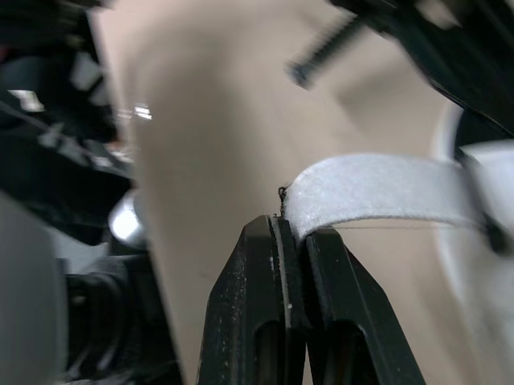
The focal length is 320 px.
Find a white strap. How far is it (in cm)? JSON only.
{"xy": [377, 193], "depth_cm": 7.6}
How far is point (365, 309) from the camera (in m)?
0.059
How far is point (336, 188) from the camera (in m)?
0.077
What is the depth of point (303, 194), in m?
0.079
